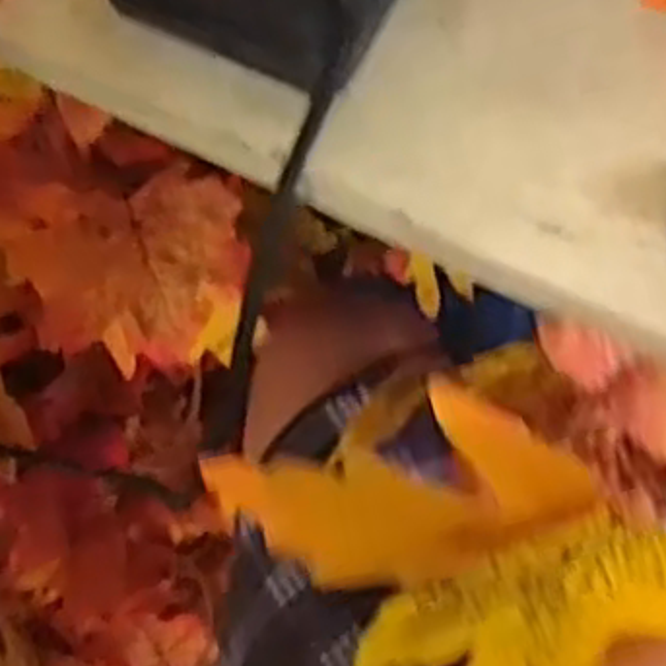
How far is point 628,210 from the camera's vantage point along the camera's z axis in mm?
322

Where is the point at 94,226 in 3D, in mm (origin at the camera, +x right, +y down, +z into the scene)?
(-100, -45, 525)

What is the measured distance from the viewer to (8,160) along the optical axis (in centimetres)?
51.3

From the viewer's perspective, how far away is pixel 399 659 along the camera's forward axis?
277 mm

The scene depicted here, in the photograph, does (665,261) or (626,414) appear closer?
(665,261)

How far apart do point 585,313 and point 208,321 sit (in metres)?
0.278

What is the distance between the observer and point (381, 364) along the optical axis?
20.16 inches

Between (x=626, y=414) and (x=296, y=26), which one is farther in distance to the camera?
(x=626, y=414)

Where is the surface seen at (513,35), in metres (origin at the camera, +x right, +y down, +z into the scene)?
(0.050, -0.083, 0.337)

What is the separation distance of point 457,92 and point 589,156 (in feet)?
0.130

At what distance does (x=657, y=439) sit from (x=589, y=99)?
0.399ft

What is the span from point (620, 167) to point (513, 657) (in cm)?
13.5

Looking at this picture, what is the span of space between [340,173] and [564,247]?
2.45 inches

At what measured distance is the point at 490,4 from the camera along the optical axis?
338 mm

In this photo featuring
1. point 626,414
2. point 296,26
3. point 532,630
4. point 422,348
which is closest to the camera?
point 532,630

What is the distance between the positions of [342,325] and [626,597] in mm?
279

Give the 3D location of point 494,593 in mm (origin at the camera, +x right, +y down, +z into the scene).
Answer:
(37, 58, 281)

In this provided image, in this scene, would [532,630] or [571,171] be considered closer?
[532,630]

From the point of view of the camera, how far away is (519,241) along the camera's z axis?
32.0 centimetres

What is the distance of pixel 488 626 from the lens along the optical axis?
270mm

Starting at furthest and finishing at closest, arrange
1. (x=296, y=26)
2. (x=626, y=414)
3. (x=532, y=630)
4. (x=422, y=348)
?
(x=422, y=348) → (x=626, y=414) → (x=296, y=26) → (x=532, y=630)

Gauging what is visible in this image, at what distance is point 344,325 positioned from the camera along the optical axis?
1.728 feet

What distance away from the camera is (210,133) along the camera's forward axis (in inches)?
13.20
